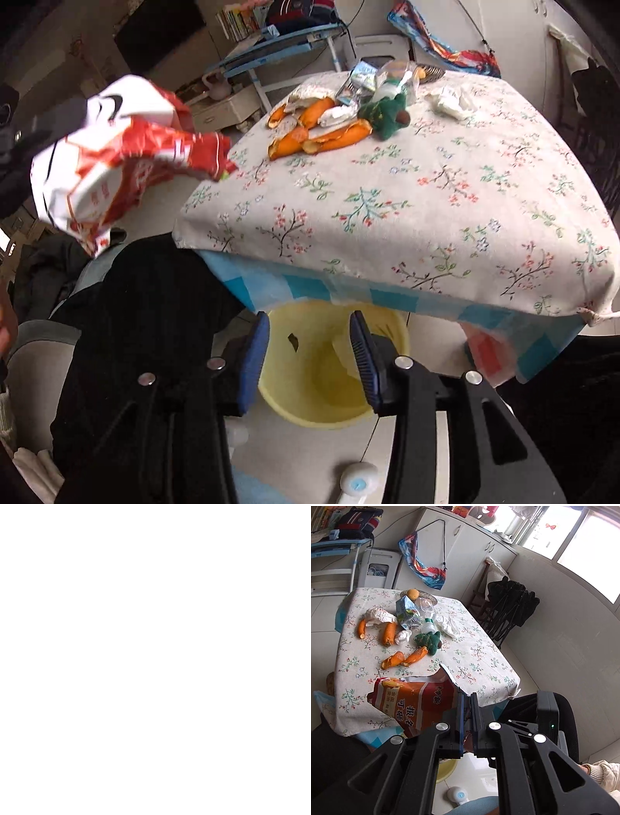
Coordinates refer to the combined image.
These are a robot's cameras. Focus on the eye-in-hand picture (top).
Question: Tell me the distance between the camera and the worktop seen at 387,217. Report lengths in centimetres. Tell me briefly.
Answer: Approximately 15.9 centimeters.

Question: Distance from camera to the yellow bin seen at 310,388: does it exceed 20 centimeters? Answer yes or no.
Answer: yes

Question: Pixel 387,372 — depth, in centimetres? Tell me briefly.
Answer: Somewhere near 7.4 centimeters.

Question: Need the closer of pixel 244,246 and pixel 287,346 to the camera. Tell me briefly.
Answer: Pixel 244,246 is closer.

